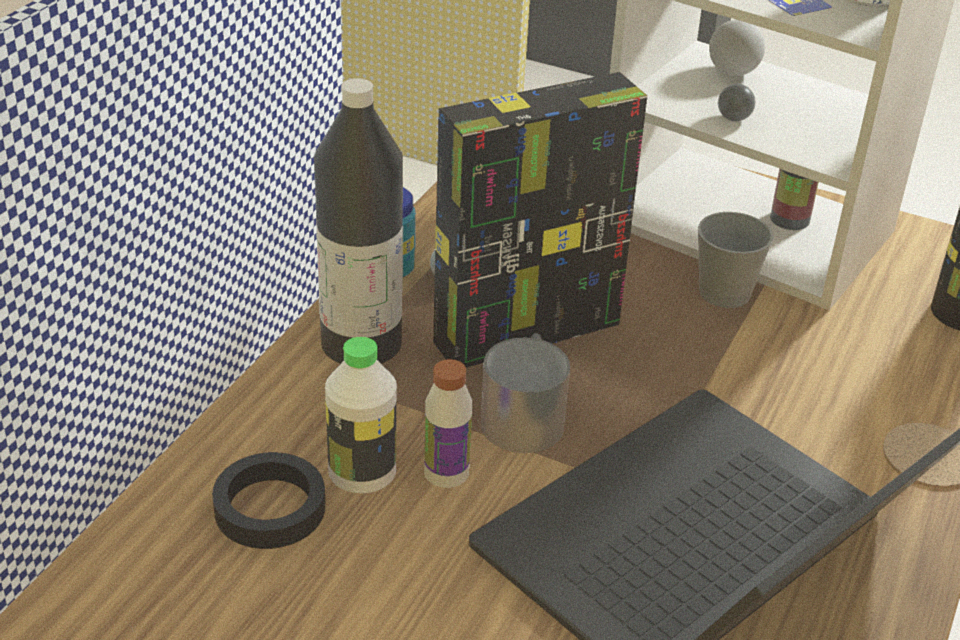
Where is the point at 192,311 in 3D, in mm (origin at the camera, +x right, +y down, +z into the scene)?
(-389, -12, 1895)

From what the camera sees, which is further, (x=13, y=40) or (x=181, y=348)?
(x=181, y=348)

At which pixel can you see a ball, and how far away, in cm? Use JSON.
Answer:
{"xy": [737, 48], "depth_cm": 165.0}

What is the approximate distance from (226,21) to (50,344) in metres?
0.462

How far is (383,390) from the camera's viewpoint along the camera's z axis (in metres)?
1.284

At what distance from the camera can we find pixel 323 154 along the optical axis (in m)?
1.361

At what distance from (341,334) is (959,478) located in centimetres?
64.0

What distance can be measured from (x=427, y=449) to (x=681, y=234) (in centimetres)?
51.8

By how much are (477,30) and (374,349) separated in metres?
1.755

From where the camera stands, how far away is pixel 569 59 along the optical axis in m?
3.527

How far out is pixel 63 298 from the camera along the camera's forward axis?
63.99 inches

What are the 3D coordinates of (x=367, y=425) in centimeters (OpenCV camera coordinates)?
(-10.4, 9.7, 128.8)

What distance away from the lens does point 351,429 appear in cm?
129.1

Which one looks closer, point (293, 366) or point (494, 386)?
point (494, 386)

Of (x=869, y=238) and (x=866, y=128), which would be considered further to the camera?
(x=869, y=238)

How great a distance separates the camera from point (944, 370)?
1524mm

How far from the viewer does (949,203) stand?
310.8cm

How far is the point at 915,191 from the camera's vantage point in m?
3.143
